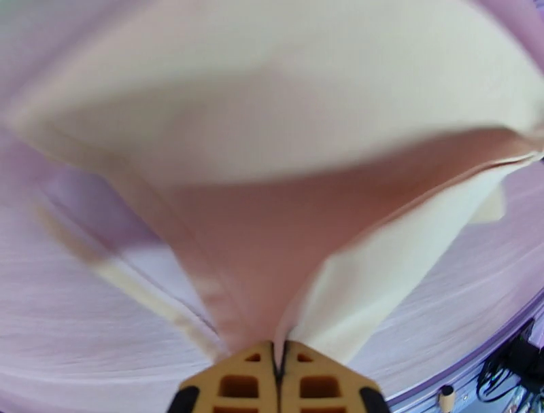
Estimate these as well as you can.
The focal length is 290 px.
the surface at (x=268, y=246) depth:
17.1 centimeters
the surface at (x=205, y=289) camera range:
16.5 centimeters
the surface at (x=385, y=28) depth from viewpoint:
16.6 centimeters
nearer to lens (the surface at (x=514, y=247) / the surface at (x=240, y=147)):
the surface at (x=240, y=147)
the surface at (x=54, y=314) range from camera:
13.9 centimeters
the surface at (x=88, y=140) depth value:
13.4 centimeters
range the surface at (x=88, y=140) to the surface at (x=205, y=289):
11.4 centimeters
